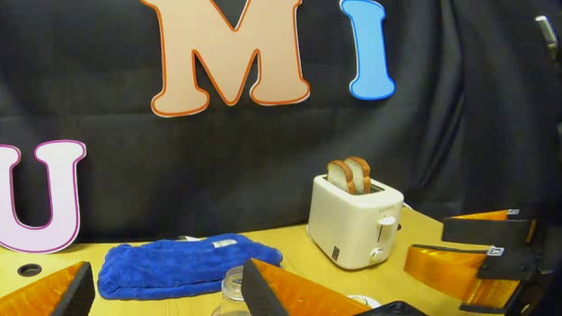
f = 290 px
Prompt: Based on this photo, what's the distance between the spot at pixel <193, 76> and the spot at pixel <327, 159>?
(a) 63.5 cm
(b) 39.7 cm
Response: (b) 39.7 cm

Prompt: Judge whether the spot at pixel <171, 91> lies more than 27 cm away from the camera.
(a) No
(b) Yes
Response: (b) Yes

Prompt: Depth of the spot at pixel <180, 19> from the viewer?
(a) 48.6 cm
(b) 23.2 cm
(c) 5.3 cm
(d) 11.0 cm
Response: (a) 48.6 cm

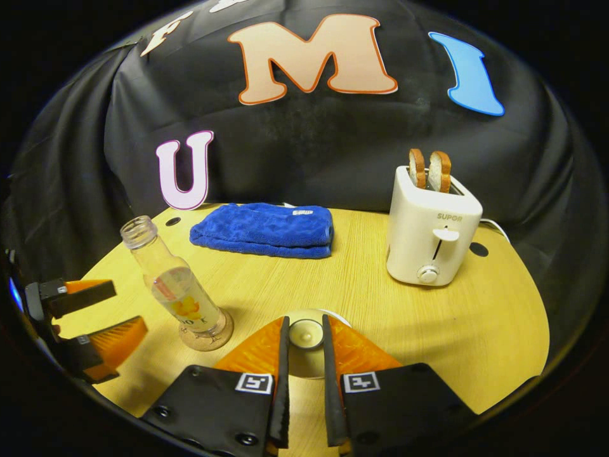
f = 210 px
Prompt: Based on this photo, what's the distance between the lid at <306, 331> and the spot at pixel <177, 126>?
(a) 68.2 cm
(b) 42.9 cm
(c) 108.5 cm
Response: (a) 68.2 cm

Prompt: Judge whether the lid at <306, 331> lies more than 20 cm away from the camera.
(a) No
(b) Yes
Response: (a) No

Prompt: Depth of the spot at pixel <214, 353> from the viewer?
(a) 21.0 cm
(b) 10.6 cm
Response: (a) 21.0 cm

